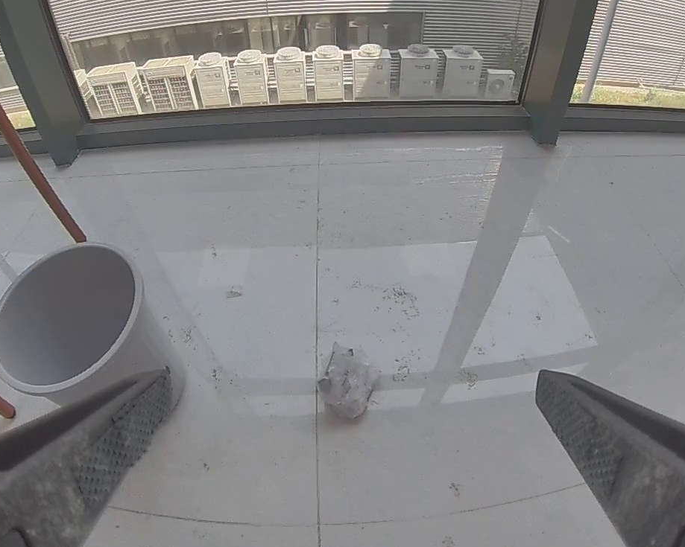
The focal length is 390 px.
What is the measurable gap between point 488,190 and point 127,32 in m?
1.073

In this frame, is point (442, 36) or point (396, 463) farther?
point (442, 36)

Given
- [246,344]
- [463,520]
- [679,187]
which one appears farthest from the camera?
[679,187]

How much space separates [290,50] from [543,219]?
79.7 cm

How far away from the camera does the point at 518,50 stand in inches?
36.58

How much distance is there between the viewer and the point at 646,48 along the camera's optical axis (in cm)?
88.2

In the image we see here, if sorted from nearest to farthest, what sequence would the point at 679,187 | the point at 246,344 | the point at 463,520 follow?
the point at 463,520, the point at 246,344, the point at 679,187

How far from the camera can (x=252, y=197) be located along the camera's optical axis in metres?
0.914

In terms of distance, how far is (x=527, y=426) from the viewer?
0.573m

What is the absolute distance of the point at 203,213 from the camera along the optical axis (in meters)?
0.885

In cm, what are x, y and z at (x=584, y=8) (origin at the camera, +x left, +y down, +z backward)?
(-58.6, -60.6, -67.3)

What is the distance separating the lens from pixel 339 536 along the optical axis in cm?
49.8

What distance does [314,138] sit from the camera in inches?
41.90

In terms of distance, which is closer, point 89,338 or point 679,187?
point 89,338

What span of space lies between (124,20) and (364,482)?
1.188 metres

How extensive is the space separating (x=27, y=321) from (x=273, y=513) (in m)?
0.437

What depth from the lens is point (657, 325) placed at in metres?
0.647

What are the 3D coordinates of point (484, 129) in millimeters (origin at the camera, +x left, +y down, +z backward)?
(-433, -425, -1065)

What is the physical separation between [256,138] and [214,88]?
19.5cm

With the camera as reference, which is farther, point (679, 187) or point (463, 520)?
point (679, 187)

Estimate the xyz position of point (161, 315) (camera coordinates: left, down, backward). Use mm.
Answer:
(348, 89, -720)

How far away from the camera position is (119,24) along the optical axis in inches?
32.60

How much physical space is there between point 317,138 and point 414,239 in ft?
1.513
